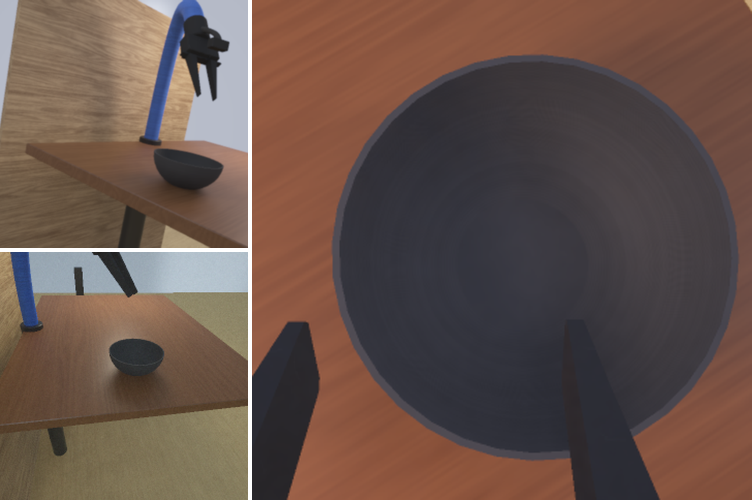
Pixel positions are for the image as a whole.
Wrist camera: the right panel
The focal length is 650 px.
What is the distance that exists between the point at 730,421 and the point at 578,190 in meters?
0.137

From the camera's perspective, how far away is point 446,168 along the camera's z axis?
1.027 feet

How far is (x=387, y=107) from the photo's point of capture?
33.3cm

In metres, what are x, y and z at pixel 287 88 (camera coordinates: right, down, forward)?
(-0.110, -0.083, 0.331)

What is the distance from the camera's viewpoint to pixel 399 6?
13.38 inches

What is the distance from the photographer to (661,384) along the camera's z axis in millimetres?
277

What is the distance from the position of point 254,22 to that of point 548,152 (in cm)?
16.7

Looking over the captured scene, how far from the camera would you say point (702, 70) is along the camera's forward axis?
0.346 meters

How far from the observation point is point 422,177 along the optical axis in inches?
12.08

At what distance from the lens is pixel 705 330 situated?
0.900 feet

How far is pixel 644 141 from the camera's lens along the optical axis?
29.7 cm

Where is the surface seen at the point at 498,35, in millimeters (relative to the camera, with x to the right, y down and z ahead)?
(-2, -112, 341)
